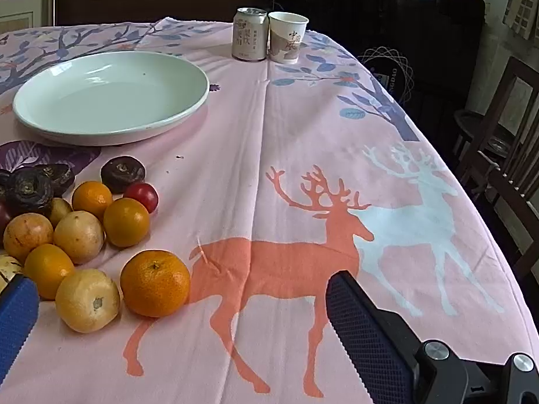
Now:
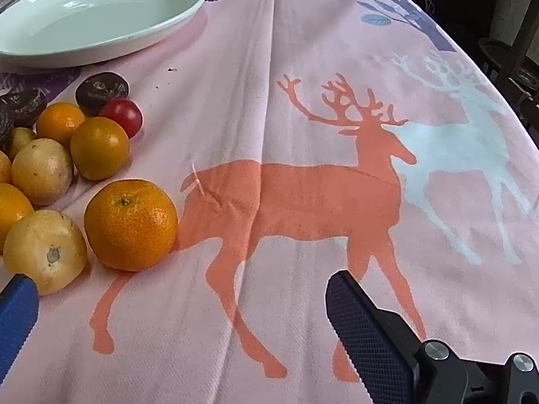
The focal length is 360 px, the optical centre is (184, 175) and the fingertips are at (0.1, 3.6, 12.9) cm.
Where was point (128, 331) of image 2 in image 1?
[153, 360]
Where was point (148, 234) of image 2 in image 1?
[171, 291]
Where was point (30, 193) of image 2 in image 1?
[71, 253]
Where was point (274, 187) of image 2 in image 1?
[260, 259]
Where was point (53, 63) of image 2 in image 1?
[78, 141]
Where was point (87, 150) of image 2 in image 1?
[118, 224]
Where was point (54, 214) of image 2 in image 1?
[98, 272]
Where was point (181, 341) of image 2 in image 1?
[193, 367]
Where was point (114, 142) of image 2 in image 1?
[139, 218]
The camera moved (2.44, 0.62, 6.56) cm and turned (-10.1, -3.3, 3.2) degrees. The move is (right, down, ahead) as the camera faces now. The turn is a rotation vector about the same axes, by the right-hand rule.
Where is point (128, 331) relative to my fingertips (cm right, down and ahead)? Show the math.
Same point in image 1: (153, 360)
Lens distortion: large, but it mostly cancels out here
With the camera's turn undone = (153, 360) rotated by (10.1, 3.3, -3.2) degrees = (183, 286)
Parallax in x = 183 − 128 = 55 px
Pixels from centre = 183 − 184 = -1 px
Depth = (focal length × move right − pixels from centre × move ahead) ÷ parallax = (360 × 2.44 − (-1) × 6.56) ÷ 55 = (878.4 − (-6.56)) ÷ 55 = 884.96 ÷ 55 = 16.1 cm
Right of the camera ≈ -2.7 cm
Down from the camera ≈ 7.6 cm
Offset = (right, down, depth) − fingertips = (-2.7, 7.6, 16.1) − (0.1, 3.6, 12.9) = (-2.8, 4.0, 3.2) cm
Between the fingers? no
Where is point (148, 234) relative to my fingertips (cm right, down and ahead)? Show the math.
Same point in image 1: (171, 291)
Lens distortion: small
With the camera's turn undone = (171, 291) rotated by (10.1, 3.3, -3.2) degrees = (196, 224)
Parallax in x = 196 − 148 = 48 px
Pixels from centre = 196 − 184 = 12 px
Depth = (focal length × move right − pixels from centre × move ahead) ÷ parallax = (360 × 2.44 − 12 × 6.56) ÷ 48 = (878.4 − 78.72) ÷ 48 = 799.68 ÷ 48 = 16.7 cm
Right of the camera = (x − centre x) × depth ÷ focal length = (148 − 184) × 16.7 ÷ 360 = -1.7 cm
Down from the camera = (y − centre y) × depth ÷ focal length = (234 − 175) × 16.7 ÷ 360 = 2.7 cm
Offset = (right, down, depth) − fingertips = (-1.7, 2.7, 16.7) − (0.1, 3.6, 12.9) = (-1.8, -0.9, 3.8) cm
Between the fingers? no
